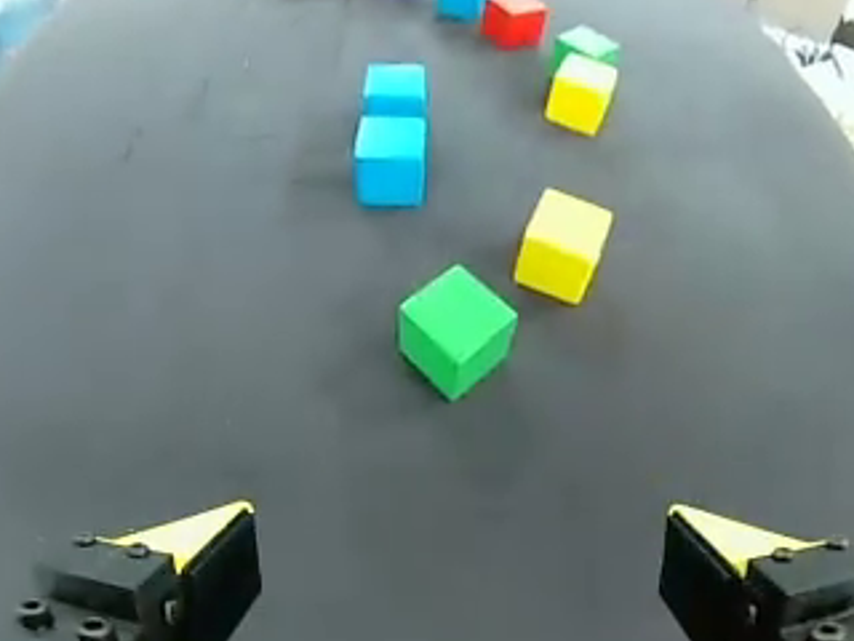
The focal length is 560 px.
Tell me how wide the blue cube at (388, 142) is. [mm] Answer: 30 mm
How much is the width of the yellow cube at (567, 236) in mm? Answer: 31 mm
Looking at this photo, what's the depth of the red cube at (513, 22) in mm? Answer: 332 mm
